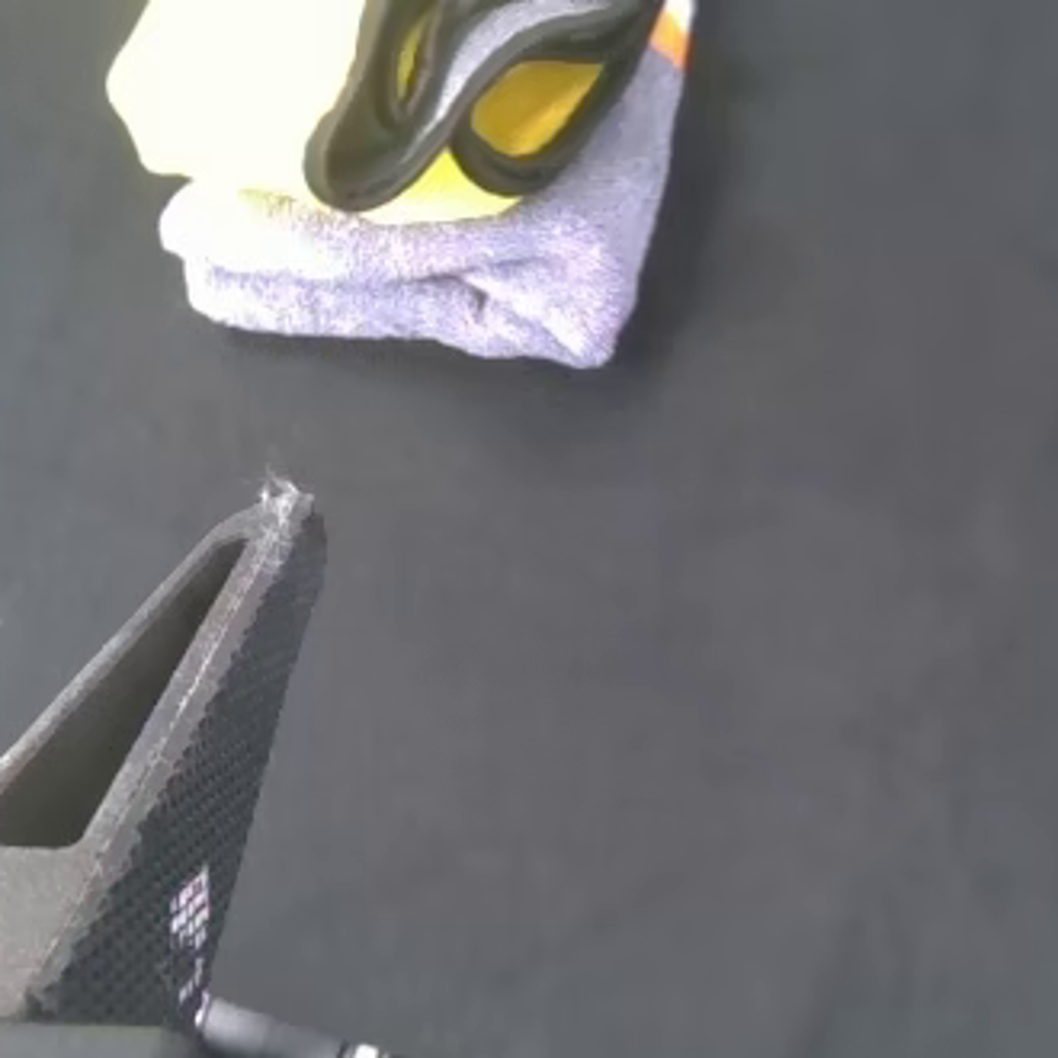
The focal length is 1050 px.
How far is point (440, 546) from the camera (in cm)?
36.8
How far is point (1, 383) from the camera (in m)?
0.389
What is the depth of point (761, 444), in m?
0.367
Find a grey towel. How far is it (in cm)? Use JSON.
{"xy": [511, 286], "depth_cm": 33.7}
